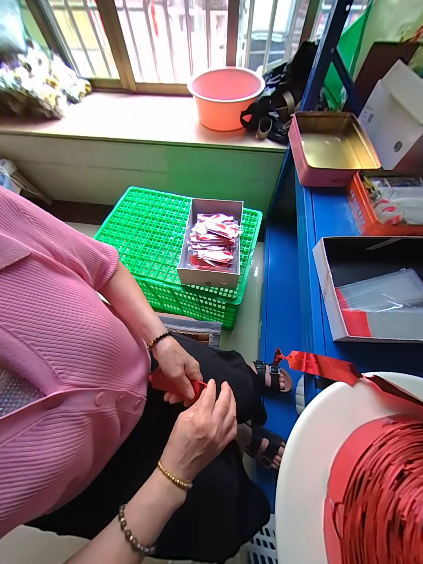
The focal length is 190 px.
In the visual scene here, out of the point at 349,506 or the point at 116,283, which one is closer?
the point at 349,506

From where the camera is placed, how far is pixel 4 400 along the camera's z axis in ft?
0.54

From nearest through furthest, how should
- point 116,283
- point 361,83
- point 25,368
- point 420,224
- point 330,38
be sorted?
point 25,368 → point 116,283 → point 420,224 → point 330,38 → point 361,83

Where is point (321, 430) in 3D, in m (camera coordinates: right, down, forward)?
(0.172, 0.232, 0.304)

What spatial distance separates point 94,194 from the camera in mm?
1423

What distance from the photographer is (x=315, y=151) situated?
68.7cm

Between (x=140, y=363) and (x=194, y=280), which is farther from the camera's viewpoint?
(x=194, y=280)

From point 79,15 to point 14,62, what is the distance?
0.54 meters

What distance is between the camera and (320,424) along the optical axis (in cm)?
30.8

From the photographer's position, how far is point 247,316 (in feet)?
4.17

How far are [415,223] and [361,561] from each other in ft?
1.86

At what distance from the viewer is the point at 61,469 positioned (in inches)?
7.10

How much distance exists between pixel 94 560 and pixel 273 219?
4.394 ft

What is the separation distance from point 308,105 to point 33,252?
3.045 feet

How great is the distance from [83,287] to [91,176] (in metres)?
1.46

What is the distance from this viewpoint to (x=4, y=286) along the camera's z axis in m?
0.17

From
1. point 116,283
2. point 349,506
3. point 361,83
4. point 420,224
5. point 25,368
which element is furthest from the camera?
point 361,83

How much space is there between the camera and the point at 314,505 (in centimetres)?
26.1

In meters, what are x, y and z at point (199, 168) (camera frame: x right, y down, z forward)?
(-0.073, -0.663, 1.132)

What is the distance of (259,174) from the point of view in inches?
43.59

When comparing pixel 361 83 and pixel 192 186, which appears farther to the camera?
pixel 192 186

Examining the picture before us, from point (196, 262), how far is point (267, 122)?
79.1cm

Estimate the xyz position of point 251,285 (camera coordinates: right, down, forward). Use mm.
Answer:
(269, 26, 1303)
